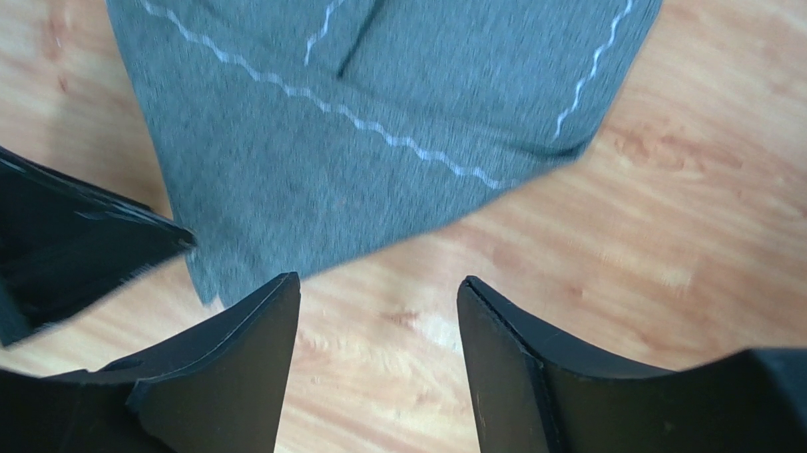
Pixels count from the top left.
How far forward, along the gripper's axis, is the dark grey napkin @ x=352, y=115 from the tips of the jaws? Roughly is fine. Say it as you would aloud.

Fifteen centimetres

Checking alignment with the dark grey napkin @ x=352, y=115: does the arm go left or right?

Left

